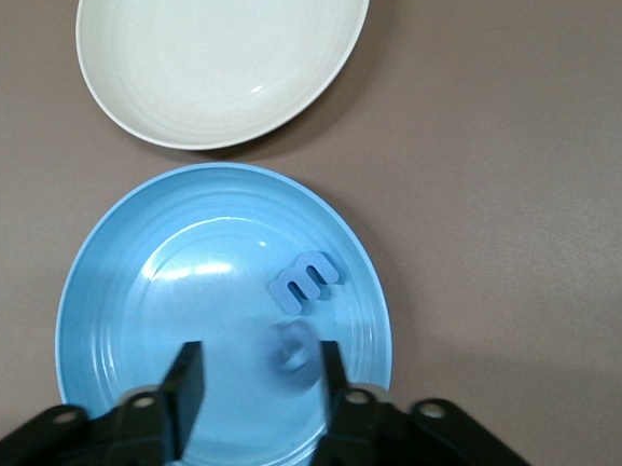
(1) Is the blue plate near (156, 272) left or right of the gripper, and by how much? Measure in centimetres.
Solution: 7.0 cm left
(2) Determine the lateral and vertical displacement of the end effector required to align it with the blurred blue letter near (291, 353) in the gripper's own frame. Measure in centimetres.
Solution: 1.3 cm right, then 2.8 cm down
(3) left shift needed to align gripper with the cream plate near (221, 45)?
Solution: yes
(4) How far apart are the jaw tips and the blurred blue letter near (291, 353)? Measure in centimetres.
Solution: approx. 7.1 cm
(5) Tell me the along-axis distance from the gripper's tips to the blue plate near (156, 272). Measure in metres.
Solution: approx. 0.097 m
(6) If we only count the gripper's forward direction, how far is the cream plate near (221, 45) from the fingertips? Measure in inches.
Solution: approx. 5.1 in
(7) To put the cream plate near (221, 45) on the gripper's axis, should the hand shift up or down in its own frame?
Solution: up
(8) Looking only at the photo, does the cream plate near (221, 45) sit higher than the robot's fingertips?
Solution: yes
